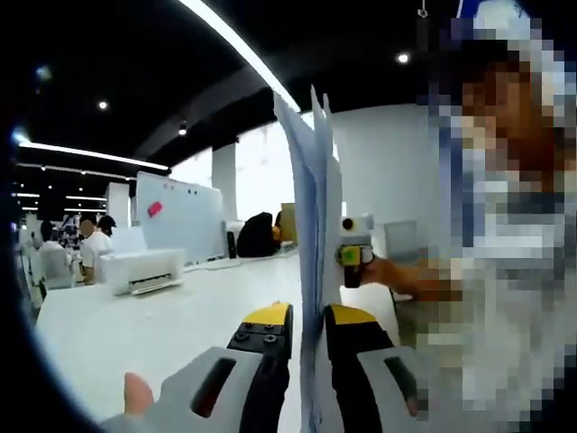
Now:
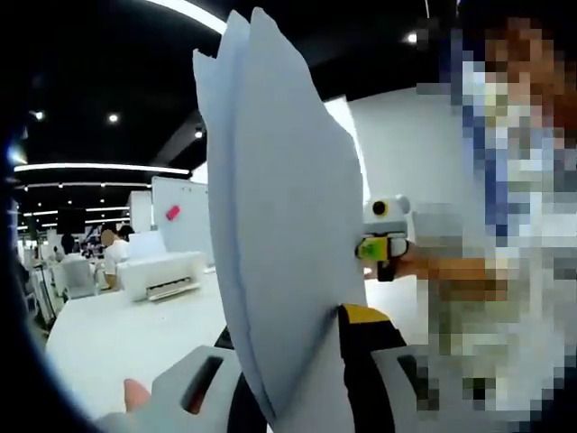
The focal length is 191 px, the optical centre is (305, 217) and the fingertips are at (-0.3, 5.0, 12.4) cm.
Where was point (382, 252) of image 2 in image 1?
[357, 258]
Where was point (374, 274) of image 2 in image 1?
[343, 281]
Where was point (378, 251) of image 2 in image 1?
[354, 256]
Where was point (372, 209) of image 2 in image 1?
[342, 225]
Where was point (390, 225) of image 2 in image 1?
[358, 238]
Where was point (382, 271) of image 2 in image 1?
[350, 277]
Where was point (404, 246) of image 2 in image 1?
[371, 256]
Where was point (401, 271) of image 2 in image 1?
[365, 279]
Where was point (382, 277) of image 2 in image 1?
[349, 284]
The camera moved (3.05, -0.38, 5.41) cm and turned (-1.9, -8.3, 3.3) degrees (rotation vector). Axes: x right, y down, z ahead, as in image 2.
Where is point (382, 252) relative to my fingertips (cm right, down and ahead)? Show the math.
In image 1: (357, 258)
Lens distortion: small
Corrected for the turn = (357, 258) rotated by (1.9, 8.3, -3.3) degrees = (390, 249)
Parallax in x = 390 - 382 = 8 px, too small to triangulate
Estimated depth ≈ 21.1 cm
Right of the camera ≈ 9.2 cm
Down from the camera ≈ 4.1 cm
From the fingertips = (right, down, depth) - fingertips = (9.2, 4.1, 21.1) - (-0.3, 5.0, 12.4) = (9.5, -0.9, 8.7) cm
If I closed now, would that point be between the fingertips? no
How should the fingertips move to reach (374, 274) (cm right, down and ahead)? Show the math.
In image 1: (343, 281)
Lens distortion: small
Corrected for the turn = (343, 281) rotated by (1.9, 8.3, -3.3) degrees = (376, 273)
Parallax in x = 376 - 374 = 2 px, too small to triangulate
Estimated depth ≈ 31.3 cm
Right of the camera ≈ 12.3 cm
Down from the camera ≈ 10.1 cm
From the fingertips = (right, down, depth) - fingertips = (12.3, 10.1, 31.3) - (-0.3, 5.0, 12.4) = (12.6, 5.1, 18.9) cm
If I closed now, would that point be between the fingertips? no
